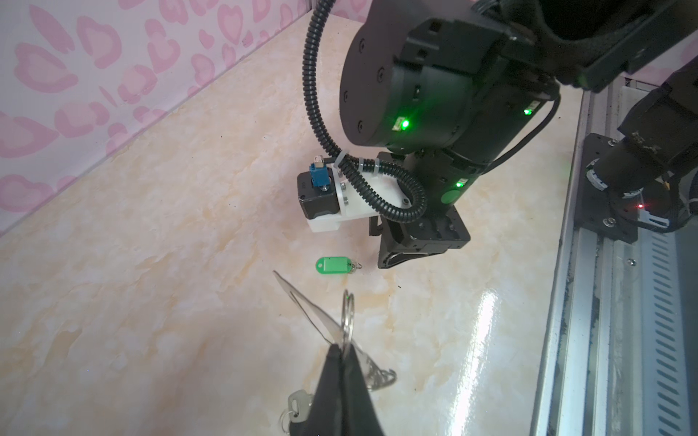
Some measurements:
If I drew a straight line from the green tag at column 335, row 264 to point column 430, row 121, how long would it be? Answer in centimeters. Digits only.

23.3

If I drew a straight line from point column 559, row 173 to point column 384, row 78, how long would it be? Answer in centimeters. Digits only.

44.5

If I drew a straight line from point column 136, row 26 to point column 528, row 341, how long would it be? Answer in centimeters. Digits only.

74.0

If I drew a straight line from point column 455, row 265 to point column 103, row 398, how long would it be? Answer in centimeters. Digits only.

43.5

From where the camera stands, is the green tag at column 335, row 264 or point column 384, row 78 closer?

point column 384, row 78

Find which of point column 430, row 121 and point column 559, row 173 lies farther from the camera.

point column 559, row 173

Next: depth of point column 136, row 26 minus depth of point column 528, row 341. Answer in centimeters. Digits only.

14.3

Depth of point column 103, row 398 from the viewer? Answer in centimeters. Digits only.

26.3

